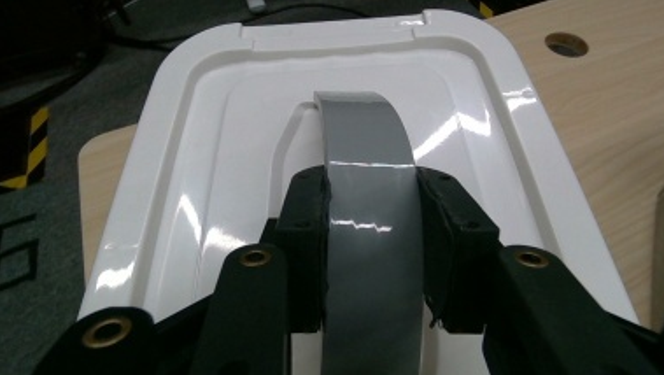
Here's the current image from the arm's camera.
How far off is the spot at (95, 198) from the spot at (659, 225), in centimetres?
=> Close to 49 cm.
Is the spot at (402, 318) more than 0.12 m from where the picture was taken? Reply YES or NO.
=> NO
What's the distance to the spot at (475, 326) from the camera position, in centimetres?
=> 8 cm, roughly.
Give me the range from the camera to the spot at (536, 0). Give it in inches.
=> Roughly 61 in.
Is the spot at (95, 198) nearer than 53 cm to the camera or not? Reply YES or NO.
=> YES
